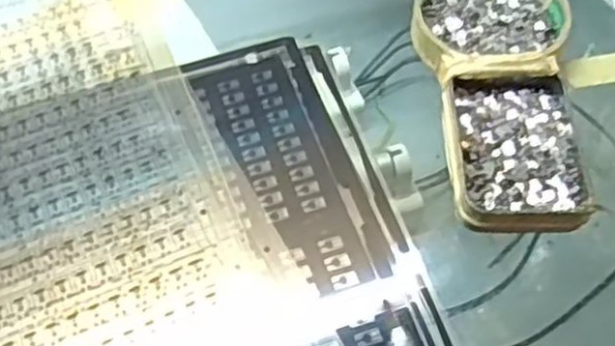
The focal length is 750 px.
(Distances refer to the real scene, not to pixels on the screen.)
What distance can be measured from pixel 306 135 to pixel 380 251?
0.078 m

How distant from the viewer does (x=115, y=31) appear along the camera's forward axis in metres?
0.435

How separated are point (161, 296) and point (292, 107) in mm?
126

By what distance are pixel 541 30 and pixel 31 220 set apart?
0.294 metres

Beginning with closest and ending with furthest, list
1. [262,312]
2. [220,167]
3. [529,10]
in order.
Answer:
[262,312], [220,167], [529,10]

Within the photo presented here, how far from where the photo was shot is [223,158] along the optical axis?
38.4 cm

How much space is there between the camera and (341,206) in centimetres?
36.6

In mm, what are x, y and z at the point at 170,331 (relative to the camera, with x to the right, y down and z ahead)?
(-60, 70, 328)

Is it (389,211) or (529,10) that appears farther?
(529,10)

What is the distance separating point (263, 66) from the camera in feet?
1.382

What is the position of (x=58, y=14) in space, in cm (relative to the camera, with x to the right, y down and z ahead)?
(-14.9, -9.5, 44.6)

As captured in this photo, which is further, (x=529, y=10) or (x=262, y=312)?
(x=529, y=10)

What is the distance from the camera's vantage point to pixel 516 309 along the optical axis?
20.92 inches

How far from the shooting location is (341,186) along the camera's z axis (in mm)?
374

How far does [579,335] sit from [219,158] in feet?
0.949

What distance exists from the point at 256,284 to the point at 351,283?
0.141 feet

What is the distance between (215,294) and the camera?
33.8 cm

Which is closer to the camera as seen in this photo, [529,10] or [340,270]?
[340,270]

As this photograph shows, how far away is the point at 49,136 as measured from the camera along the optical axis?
1.289 feet

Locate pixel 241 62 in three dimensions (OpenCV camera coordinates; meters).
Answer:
(-0.038, -0.063, 0.425)

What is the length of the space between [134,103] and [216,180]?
69mm

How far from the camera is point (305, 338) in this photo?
325 millimetres

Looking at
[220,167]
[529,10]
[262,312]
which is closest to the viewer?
[262,312]
